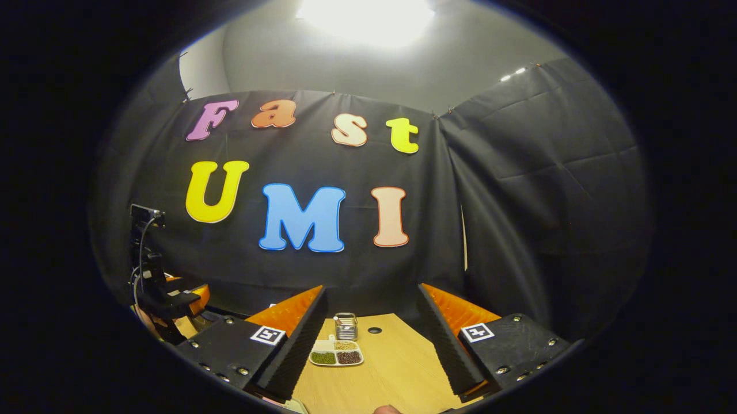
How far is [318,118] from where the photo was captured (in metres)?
0.802

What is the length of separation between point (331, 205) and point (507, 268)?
2.805 ft

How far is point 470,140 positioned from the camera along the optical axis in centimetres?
87.1

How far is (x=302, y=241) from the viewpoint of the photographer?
676mm

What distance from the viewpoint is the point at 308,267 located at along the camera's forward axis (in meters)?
0.670

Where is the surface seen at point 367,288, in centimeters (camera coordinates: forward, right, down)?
(72.5, -0.9, 37.3)

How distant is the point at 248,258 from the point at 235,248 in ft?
0.240

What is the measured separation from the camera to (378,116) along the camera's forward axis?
3.021 ft

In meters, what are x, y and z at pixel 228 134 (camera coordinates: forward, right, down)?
(0.643, -0.707, -0.440)

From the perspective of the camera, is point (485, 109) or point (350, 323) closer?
point (350, 323)

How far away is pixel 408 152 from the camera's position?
92.3 cm

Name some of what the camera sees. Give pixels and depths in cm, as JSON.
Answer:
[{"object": "small metal holder", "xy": [345, 326], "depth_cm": 51.7}]

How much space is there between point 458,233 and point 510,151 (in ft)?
1.830

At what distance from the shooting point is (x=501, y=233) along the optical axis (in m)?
0.690

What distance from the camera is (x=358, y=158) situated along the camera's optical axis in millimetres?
820

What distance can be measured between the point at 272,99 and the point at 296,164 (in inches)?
21.49
